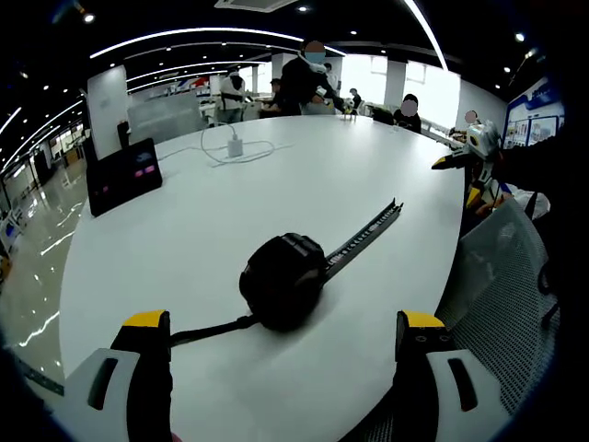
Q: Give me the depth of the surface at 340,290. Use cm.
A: 22.4 centimetres.
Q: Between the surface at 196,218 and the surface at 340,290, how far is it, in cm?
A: 26.7 centimetres.
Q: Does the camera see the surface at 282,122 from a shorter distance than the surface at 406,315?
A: Nope.
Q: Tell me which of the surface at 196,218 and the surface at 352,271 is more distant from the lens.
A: The surface at 196,218.
